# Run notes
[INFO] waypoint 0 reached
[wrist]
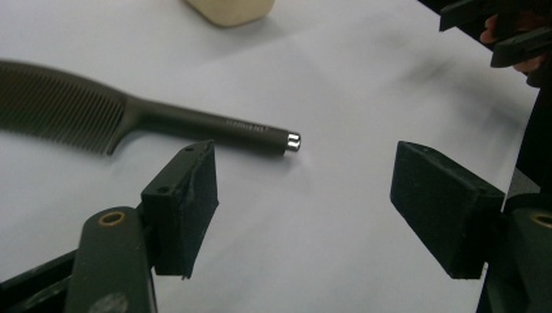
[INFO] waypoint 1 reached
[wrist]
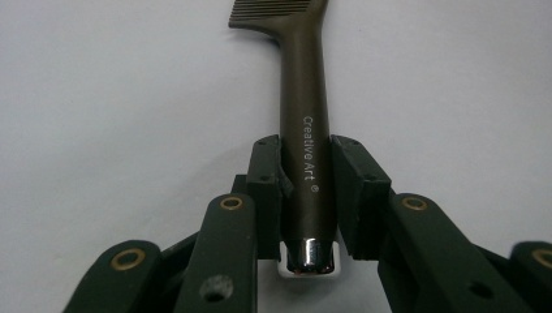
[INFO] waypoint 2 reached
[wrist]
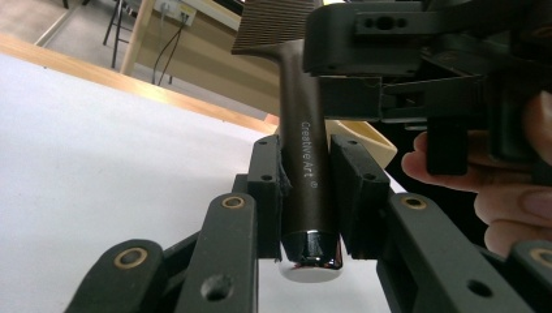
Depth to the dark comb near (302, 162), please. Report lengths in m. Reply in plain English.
0.093 m from the camera.
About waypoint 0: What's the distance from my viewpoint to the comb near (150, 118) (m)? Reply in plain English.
About 0.179 m from the camera.
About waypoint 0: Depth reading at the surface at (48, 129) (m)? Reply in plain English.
Its depth is about 0.163 m.
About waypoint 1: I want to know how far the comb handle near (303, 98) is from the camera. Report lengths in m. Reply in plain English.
0.100 m, roughly.
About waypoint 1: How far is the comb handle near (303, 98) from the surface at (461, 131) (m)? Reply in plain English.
Roughly 0.078 m in a straight line.
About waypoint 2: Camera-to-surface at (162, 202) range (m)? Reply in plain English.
Estimated at 0.213 m.
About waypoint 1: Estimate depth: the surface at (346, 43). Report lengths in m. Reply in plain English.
Depth: 0.146 m.
